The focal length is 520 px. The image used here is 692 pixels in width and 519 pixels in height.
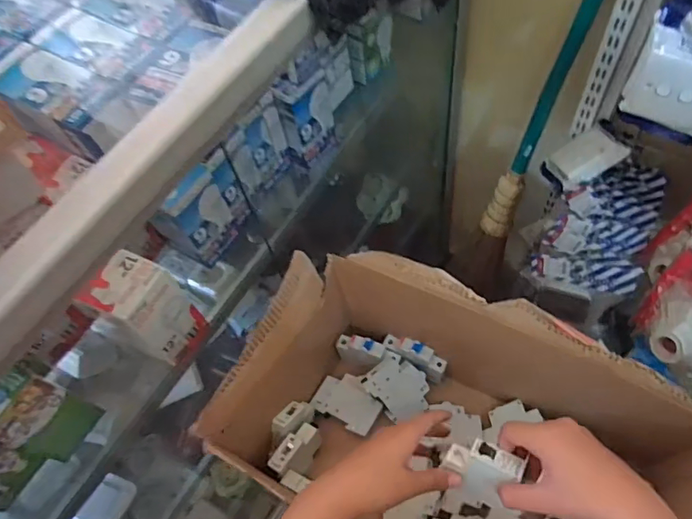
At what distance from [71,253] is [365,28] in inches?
19.37

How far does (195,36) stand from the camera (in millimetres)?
596

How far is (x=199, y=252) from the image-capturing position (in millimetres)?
627

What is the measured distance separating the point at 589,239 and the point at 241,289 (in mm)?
495

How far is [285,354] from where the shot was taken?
1.885 feet

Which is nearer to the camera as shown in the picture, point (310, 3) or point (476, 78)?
point (310, 3)

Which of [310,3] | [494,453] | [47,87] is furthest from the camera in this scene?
[47,87]

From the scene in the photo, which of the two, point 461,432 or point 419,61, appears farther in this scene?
point 419,61

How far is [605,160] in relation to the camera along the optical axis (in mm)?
750

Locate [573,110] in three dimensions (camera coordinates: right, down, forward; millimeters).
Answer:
(365, -235, 811)

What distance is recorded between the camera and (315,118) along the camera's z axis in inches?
26.84

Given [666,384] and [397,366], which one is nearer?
[666,384]

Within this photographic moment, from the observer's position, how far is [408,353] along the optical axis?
0.634m

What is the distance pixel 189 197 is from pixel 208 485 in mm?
576

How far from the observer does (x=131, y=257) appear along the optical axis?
0.518m

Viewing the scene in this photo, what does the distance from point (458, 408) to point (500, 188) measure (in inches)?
18.46

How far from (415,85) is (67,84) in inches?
22.08

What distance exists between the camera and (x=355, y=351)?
25.77 inches

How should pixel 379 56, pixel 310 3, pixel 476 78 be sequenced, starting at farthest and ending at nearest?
pixel 476 78 → pixel 379 56 → pixel 310 3

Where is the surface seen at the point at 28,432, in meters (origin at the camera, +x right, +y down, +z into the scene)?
(-0.275, 0.157, 0.492)

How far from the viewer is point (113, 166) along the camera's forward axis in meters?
0.422

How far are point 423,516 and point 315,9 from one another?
1.759 feet

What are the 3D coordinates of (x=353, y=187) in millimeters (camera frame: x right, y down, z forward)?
(25, -152, 1178)
